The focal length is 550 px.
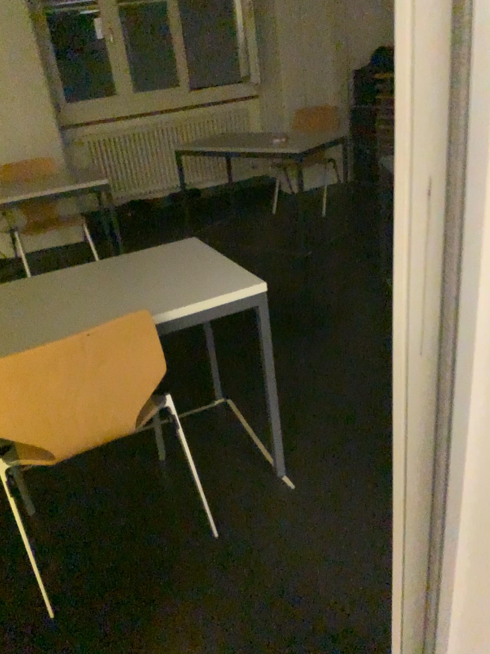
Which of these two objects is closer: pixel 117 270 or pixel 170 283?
pixel 170 283

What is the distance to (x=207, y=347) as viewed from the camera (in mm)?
2443

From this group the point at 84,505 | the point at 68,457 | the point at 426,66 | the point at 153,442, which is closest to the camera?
the point at 426,66

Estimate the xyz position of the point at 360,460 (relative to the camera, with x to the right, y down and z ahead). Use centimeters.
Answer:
(41, 50, 193)

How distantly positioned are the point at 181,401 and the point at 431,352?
6.11ft

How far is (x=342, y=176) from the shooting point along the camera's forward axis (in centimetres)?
470

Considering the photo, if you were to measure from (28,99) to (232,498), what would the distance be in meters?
3.77

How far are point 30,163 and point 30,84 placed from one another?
60 centimetres

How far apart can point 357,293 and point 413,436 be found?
2516mm

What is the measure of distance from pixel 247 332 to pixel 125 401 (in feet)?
5.00

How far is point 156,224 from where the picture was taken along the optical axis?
190 inches

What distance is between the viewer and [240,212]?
4887 mm

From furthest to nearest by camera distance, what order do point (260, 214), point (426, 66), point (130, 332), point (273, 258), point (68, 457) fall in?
point (260, 214), point (273, 258), point (68, 457), point (130, 332), point (426, 66)

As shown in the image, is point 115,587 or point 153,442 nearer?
point 115,587

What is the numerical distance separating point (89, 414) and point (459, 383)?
3.41 ft

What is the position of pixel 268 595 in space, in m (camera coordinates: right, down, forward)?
(0.07, 0.75, 1.48)

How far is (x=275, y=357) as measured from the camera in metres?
2.63

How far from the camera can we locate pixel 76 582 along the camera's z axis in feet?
5.25

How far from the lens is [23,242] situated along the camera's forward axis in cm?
390

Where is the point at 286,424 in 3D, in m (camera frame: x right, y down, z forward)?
(0.17, 0.41, 2.17)

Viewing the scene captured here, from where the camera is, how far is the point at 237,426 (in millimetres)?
2199

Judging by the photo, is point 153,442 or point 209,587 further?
point 153,442

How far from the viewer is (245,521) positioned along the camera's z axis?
1730mm
